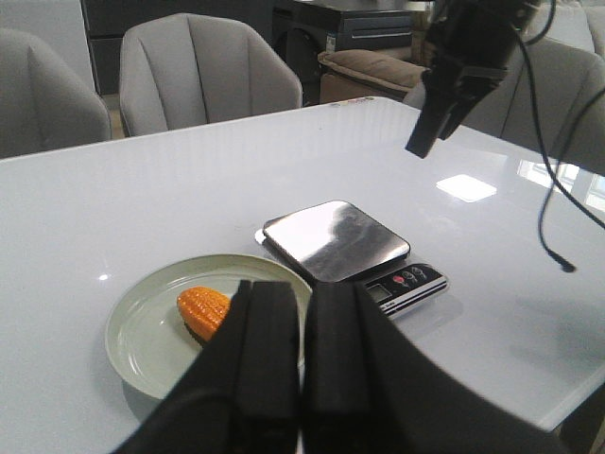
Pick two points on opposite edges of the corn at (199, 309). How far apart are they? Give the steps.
True span ≈ 4.0 cm
Endpoints: (188, 326), (213, 289)
Span in the image = √((213 − 188)² + (326 − 289)²) = 45 px
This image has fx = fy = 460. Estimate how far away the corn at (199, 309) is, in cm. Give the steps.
Distance from the camera = focal length × true span ÷ span in the image = 460 × 4.0 ÷ 45 = 40.9 cm
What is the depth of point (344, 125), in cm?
100.8
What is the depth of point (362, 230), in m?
0.563
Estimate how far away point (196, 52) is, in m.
1.246
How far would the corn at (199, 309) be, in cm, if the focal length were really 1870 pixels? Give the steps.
Distance from the camera = focal length × true span ÷ span in the image = 1870 × 4.0 ÷ 45 = 166.2 cm
